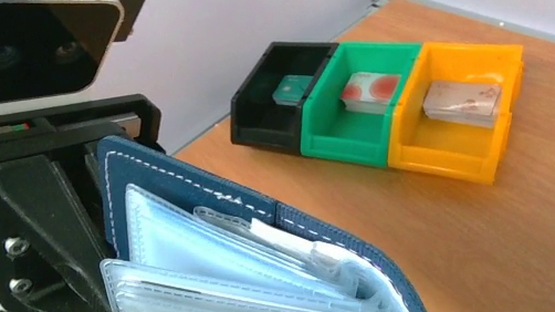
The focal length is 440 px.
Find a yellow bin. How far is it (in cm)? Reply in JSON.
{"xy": [469, 144], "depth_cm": 54.7}
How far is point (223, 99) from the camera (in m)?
0.829
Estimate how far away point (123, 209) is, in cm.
11.8
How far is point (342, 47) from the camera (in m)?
0.639
